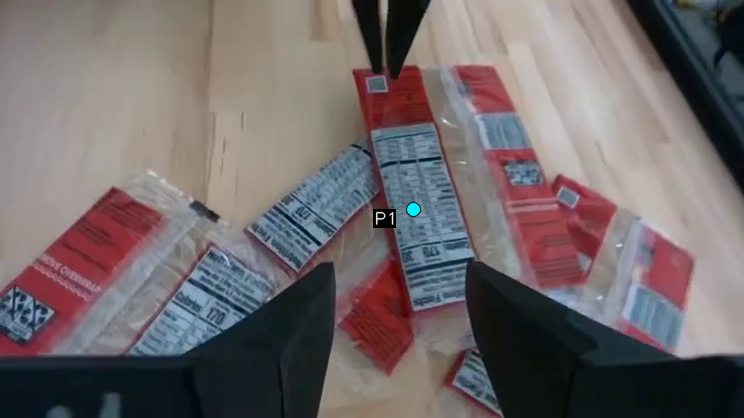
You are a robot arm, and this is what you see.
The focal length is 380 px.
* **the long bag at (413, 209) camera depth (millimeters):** 212
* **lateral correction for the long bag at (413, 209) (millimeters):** right by 14
